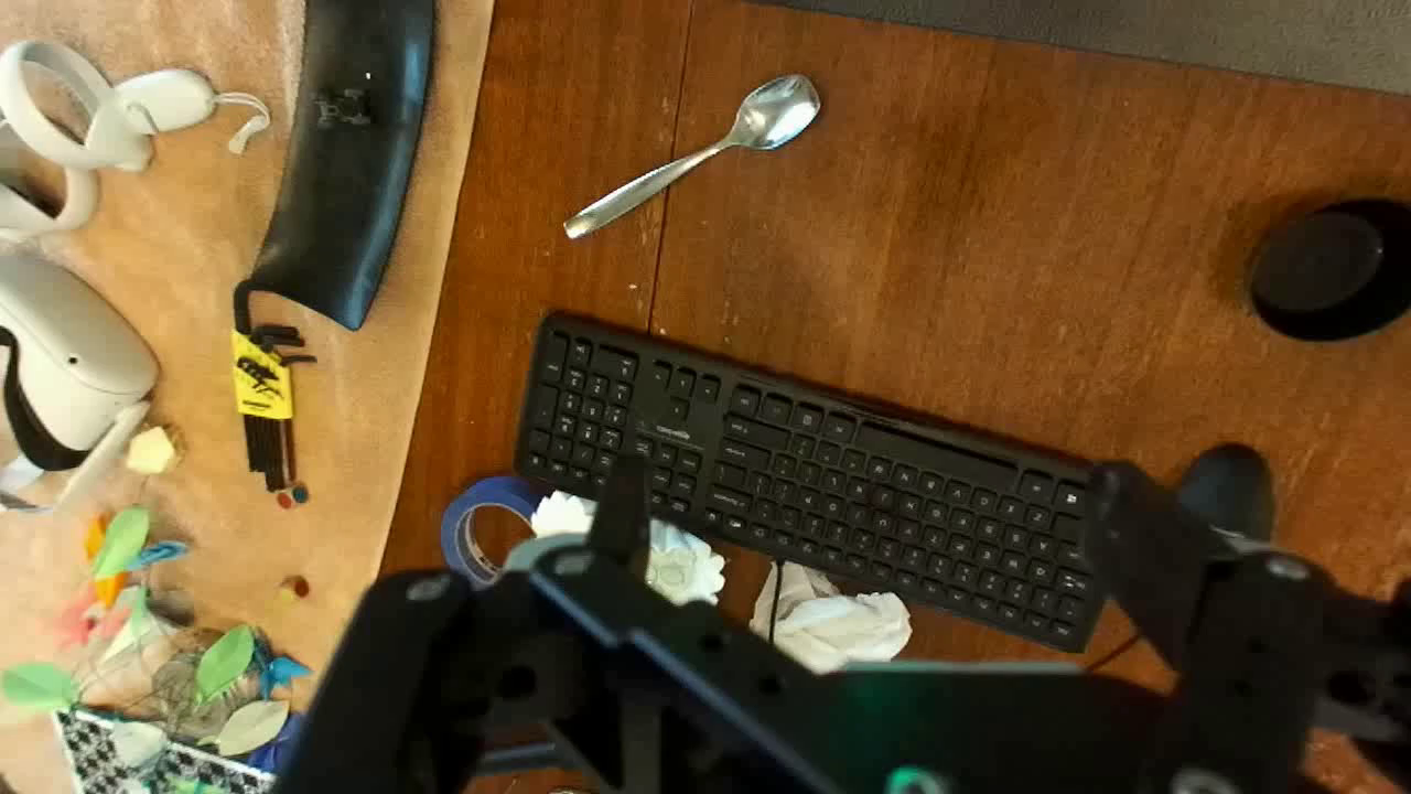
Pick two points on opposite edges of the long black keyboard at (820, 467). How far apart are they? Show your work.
Physical size: about 13.3 cm
Edge pixels: (793, 561), (842, 396)
Size in pixels = sqrt((842 - 793)^2 + (561 - 396)^2) = 172 px
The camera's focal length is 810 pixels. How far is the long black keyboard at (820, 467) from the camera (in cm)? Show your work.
Distance from the camera = focal length * physical size / size in pixels = 810 * 13.3 / 172 = 62.6 cm
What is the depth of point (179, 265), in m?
0.677
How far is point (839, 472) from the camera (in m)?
0.590
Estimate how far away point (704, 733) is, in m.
0.085
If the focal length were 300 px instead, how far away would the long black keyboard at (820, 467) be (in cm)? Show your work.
Distance from the camera = focal length * physical size / size in pixels = 300 * 13.3 / 172 = 23.2 cm
